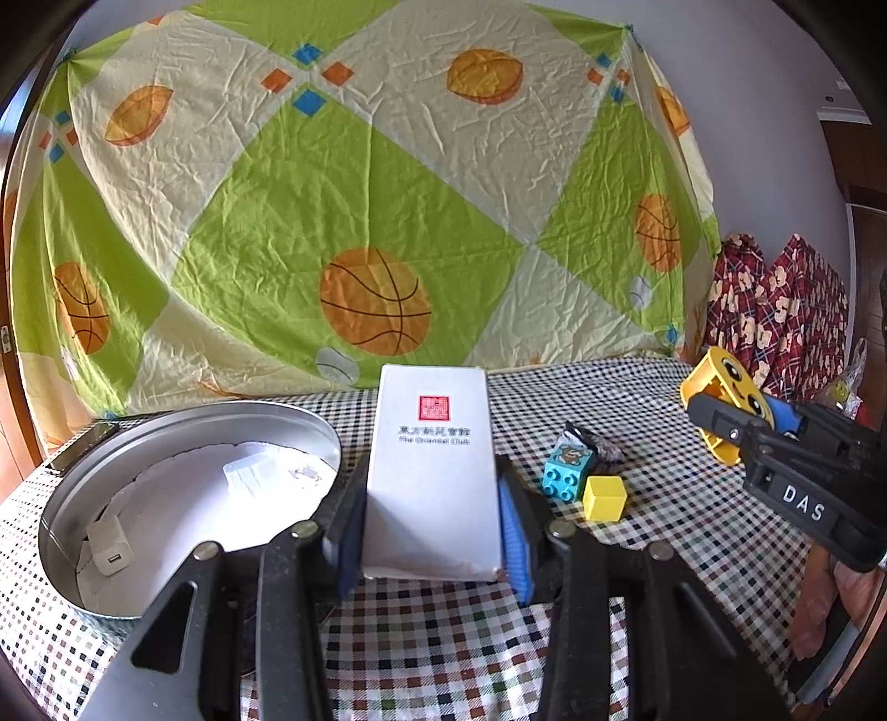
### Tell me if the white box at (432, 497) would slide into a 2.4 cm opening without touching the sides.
Nope.

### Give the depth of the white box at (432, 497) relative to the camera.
0.097 m.

